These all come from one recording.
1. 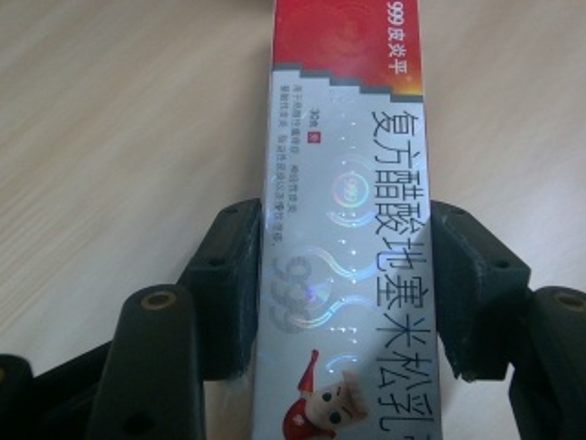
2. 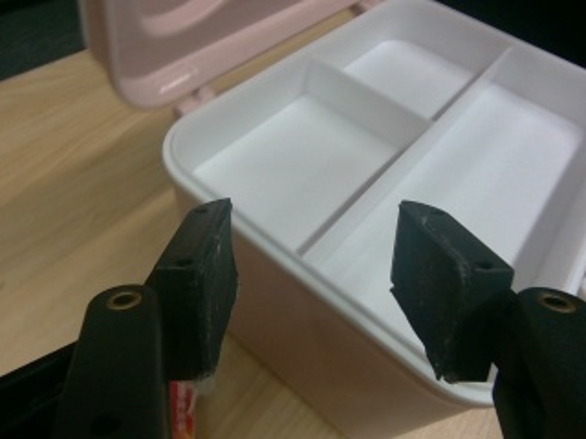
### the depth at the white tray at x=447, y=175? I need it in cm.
21.3 centimeters.

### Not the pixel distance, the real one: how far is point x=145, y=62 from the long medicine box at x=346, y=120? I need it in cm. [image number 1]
8.2 centimeters.

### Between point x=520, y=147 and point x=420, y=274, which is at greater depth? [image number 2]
Point x=520, y=147.

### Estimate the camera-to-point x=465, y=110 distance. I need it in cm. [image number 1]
12.6 centimeters.

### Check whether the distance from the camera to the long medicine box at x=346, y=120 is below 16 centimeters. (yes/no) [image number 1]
Yes.

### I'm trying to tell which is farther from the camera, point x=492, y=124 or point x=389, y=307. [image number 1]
Point x=492, y=124.

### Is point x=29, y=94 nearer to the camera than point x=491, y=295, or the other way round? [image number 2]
Point x=491, y=295.

